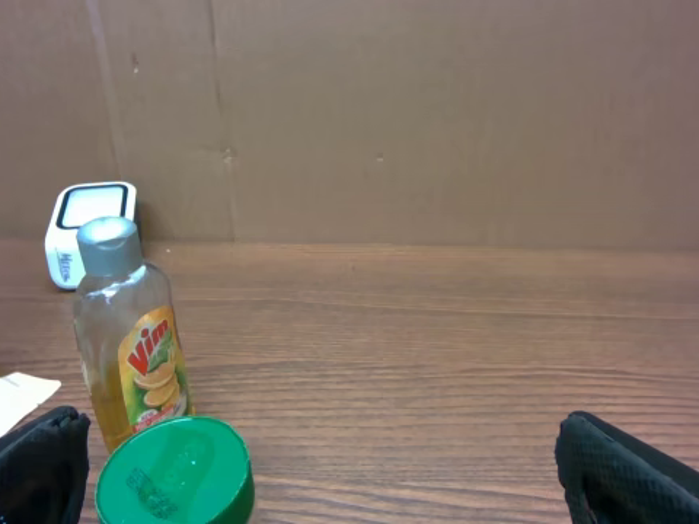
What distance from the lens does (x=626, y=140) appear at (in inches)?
22.09

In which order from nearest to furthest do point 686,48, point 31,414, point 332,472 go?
point 332,472
point 31,414
point 686,48

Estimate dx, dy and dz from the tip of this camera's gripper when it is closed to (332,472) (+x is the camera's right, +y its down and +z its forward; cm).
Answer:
(-0.7, 10.2, 21.1)

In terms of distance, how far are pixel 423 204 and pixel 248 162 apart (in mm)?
230

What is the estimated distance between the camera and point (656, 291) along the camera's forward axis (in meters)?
0.524

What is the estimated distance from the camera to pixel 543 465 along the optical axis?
1.032 ft

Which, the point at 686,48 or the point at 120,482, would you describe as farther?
the point at 686,48

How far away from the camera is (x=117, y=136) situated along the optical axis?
58.9cm

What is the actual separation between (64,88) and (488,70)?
1.666ft

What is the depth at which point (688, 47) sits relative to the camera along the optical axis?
514 millimetres

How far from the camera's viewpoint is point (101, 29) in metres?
0.532

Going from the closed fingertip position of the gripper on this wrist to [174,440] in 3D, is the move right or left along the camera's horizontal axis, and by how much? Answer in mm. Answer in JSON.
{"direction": "left", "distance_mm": 80}

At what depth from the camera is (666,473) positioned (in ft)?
0.223

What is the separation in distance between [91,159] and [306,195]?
288mm

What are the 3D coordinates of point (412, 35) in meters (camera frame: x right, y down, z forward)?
(0.069, -0.250, 0.521)

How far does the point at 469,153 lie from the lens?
57.8 cm

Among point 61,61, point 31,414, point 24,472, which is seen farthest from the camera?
point 61,61

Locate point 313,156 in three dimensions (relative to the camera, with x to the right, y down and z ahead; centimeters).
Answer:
(-4.5, -13.2, 58.8)

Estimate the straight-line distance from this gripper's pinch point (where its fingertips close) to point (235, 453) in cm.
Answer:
14.2

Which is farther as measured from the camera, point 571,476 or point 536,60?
point 536,60

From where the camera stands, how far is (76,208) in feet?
1.734

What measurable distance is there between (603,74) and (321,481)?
20.22 inches

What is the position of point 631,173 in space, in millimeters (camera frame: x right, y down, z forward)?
(340, -107, 579)

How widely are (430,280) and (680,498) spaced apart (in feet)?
1.580

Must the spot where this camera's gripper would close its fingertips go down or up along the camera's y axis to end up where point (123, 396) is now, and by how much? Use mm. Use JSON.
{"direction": "down", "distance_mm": 44}

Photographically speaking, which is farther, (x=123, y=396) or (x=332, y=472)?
(x=332, y=472)

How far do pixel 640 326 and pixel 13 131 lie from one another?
2.510 ft
